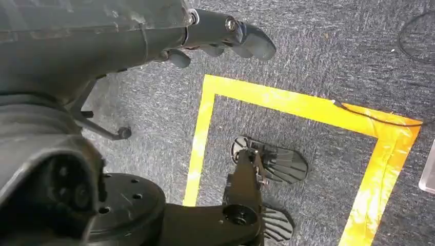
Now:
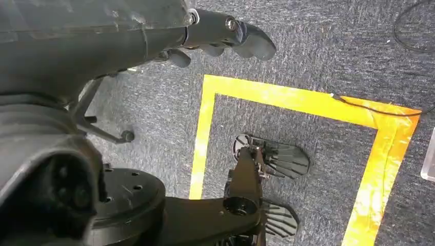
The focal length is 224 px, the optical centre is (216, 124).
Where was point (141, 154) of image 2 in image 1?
[137, 151]
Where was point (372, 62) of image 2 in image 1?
[375, 71]
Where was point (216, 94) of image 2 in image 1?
[216, 95]
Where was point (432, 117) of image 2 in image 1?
[433, 129]
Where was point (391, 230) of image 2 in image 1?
[386, 239]
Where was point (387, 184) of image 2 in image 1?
[384, 193]
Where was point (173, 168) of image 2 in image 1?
[170, 167]
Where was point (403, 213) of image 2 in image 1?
[399, 223]
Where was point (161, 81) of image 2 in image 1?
[160, 79]
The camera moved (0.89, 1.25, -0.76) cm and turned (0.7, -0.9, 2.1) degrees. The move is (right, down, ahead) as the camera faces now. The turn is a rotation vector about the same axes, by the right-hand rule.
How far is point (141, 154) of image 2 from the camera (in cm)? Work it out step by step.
Match in image 1: (137, 151)
Lens distortion: small
Without the rotation = (137, 151) rotated by (-0.7, 0.9, -2.1) degrees = (142, 156)
Parallax in y = 156 - 154 = 2 px, too small to triangulate
Depth ≈ 110.6 cm
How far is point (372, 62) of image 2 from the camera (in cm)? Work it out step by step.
Match in image 1: (375, 71)
Lens distortion: small
Without the rotation = (375, 71) rotated by (-0.7, 0.9, -2.1) degrees = (378, 67)
Parallax in x = 378 - 372 = 6 px, too small to triangulate
Depth ≈ 51.3 cm
